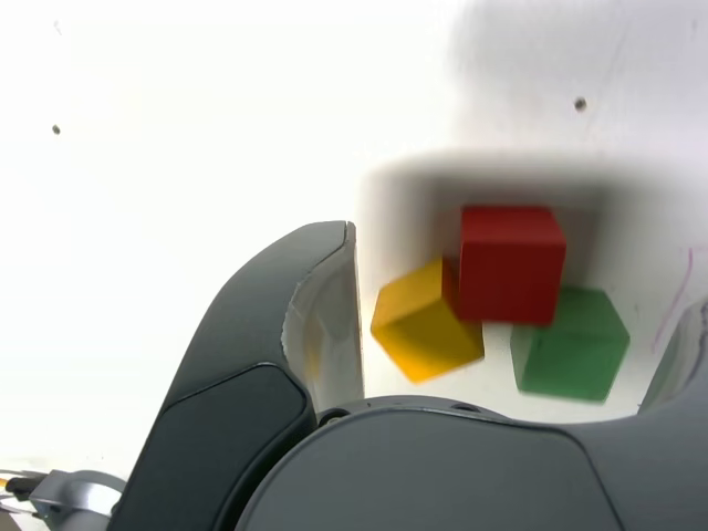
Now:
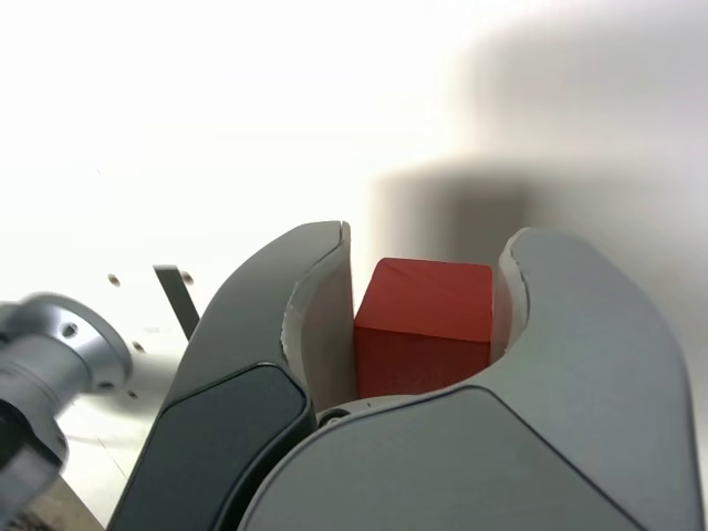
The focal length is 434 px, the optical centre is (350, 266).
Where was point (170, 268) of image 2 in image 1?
hidden
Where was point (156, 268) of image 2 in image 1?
hidden
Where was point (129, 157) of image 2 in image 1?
hidden
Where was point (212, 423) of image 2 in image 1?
on the gripper
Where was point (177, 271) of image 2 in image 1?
hidden
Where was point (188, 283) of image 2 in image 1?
hidden
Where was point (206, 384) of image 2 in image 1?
on the gripper
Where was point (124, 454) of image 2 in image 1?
out of view
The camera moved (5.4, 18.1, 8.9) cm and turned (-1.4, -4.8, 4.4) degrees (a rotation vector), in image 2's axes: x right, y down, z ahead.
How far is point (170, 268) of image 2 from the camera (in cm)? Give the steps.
In image 1: hidden, so can't triangulate
Estimated depth ≈ 29.7 cm
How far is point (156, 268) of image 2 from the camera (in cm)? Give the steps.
In image 1: hidden, so can't triangulate
Estimated depth ≈ 30.0 cm
